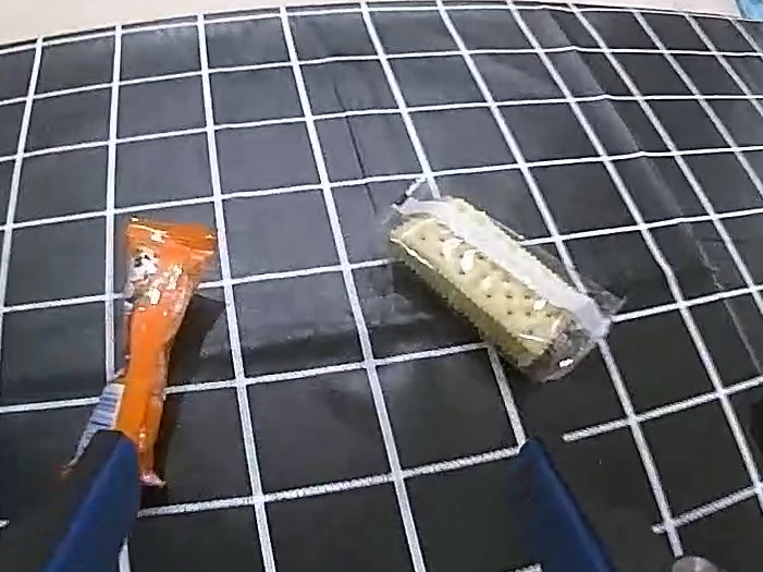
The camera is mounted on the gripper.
(1) Locate a cracker pack with one point.
Solution: (x=493, y=292)
(2) At which pixel can you see an orange pack, and how far away, in cm?
Solution: (x=152, y=333), 22 cm
(3) Give the pixel coordinates of the mat.
Solution: (x=694, y=143)
